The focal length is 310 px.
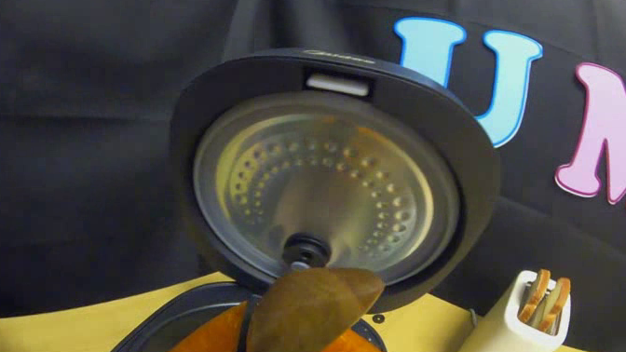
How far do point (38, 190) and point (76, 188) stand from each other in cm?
13.6

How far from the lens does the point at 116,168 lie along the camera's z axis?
0.833 meters

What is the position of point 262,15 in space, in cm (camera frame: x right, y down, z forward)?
(-15.1, -61.3, 86.4)

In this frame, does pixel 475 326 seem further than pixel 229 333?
Yes

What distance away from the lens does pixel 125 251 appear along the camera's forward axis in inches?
36.90

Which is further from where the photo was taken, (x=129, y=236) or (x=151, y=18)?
(x=129, y=236)

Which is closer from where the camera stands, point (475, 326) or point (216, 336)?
point (216, 336)

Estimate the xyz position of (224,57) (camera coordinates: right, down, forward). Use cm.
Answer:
(-30.4, -48.7, 96.5)

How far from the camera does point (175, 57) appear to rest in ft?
2.871

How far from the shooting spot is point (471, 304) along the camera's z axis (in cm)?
57.7

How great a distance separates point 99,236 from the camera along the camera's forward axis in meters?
0.835

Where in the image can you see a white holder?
(502, 346)

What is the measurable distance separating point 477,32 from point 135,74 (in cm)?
100.4

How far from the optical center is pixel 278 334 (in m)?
0.082

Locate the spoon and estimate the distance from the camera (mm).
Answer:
(307, 318), 84 mm

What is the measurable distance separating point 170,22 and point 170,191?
2.306 ft

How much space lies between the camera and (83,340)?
28.6 centimetres

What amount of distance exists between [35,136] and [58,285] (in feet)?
2.042

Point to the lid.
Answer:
(325, 174)

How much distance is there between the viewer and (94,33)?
0.612 metres
